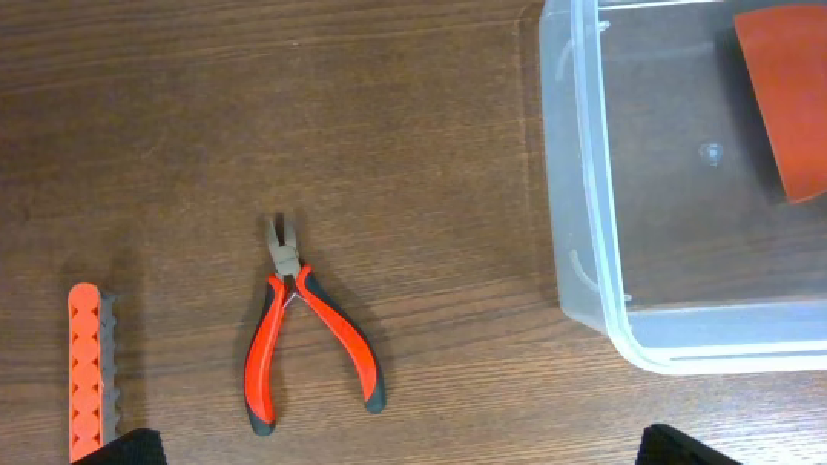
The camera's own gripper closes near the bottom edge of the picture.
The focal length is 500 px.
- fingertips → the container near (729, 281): 9 in.
